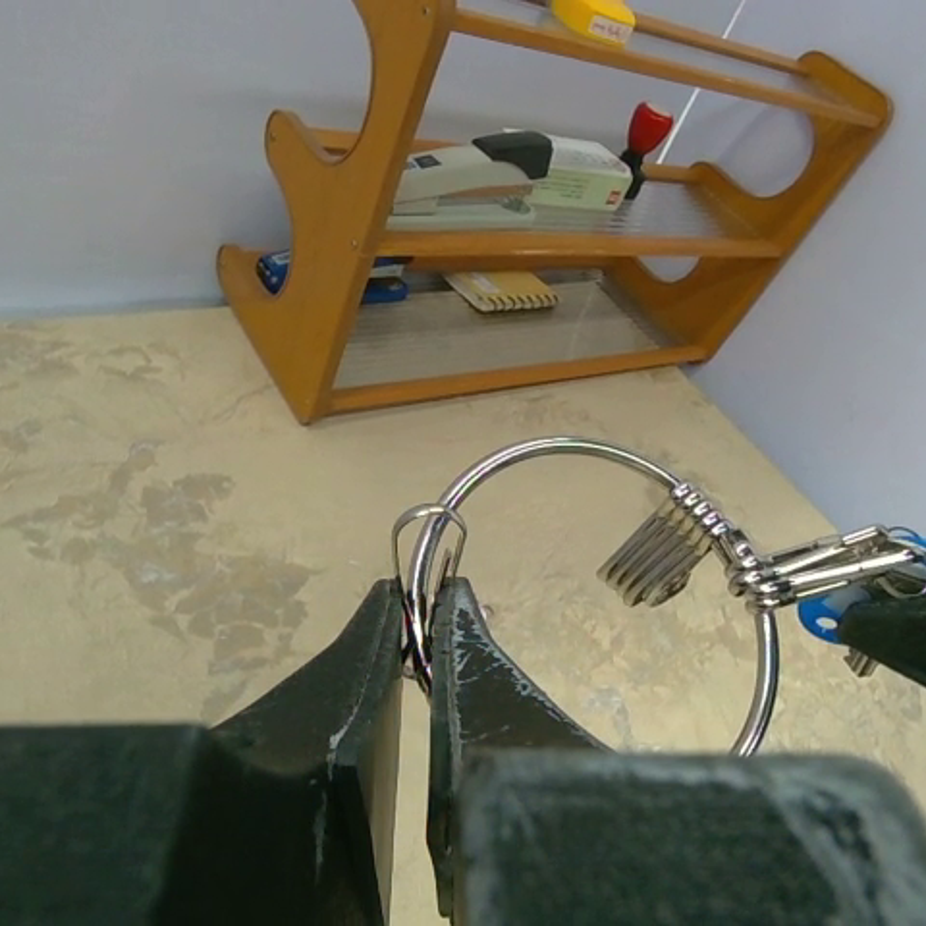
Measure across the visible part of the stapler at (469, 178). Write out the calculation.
Physical size ≈ 5.4 cm
Edges: (469, 144), (471, 227)
Size in pixels = √((471 - 469)² + (227 - 144)²) = 83 px
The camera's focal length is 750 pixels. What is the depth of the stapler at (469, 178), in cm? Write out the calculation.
Depth = focal length × physical size / size in pixels = 750 × 5.4 / 83 = 48.8 cm
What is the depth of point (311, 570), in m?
0.472
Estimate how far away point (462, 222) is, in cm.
51.8
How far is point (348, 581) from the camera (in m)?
0.475
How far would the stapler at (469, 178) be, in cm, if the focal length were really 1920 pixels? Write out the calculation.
Depth = focal length × physical size / size in pixels = 1920 × 5.4 / 83 = 124.9 cm
